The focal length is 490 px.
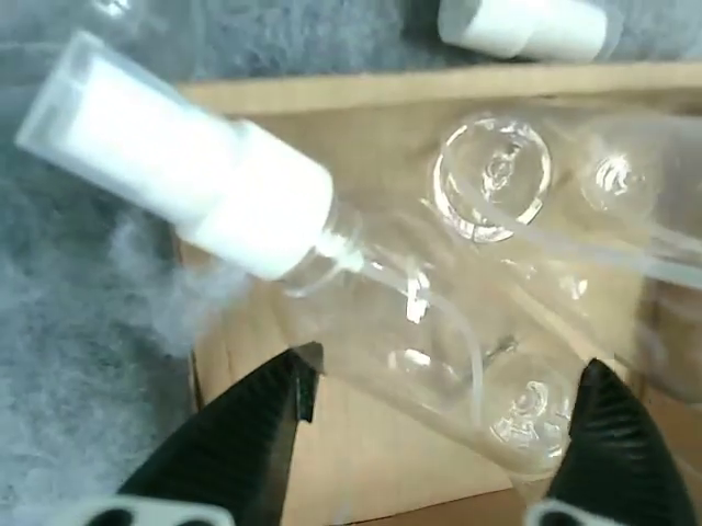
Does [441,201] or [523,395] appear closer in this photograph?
[441,201]

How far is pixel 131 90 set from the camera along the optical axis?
67 millimetres

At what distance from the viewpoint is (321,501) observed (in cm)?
16.7

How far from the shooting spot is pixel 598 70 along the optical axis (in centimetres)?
10.0

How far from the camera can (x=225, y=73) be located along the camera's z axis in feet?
0.389

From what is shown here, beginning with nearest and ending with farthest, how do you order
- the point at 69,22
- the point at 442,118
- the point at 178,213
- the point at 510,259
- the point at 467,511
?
the point at 178,213 → the point at 69,22 → the point at 442,118 → the point at 510,259 → the point at 467,511

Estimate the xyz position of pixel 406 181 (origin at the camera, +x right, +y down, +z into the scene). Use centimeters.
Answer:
(1.2, -2.3, 13.8)

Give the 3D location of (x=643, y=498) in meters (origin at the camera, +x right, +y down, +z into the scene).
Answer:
(0.043, 0.036, 0.076)

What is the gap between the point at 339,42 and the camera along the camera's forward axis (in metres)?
0.123

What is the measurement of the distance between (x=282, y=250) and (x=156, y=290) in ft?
0.213

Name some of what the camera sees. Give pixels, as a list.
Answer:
- tilted bottle (330, 252)

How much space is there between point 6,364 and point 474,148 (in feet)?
0.450

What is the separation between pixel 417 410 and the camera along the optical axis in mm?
164

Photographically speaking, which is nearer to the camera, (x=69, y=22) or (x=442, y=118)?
(x=69, y=22)

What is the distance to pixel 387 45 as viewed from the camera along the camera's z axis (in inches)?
4.97

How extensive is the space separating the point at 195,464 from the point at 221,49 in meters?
0.091

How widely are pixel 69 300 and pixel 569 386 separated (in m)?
0.161

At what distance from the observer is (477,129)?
13.8 centimetres
